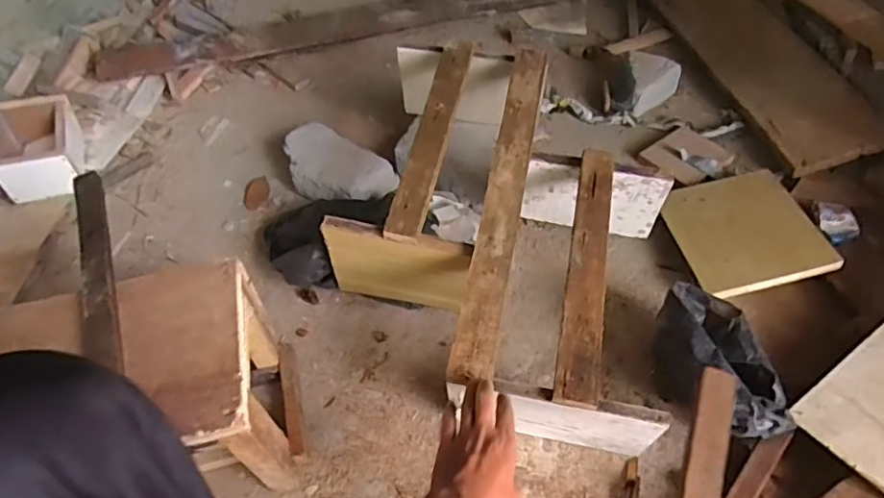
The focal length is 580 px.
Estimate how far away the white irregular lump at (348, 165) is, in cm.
105.4
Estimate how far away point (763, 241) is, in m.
0.910
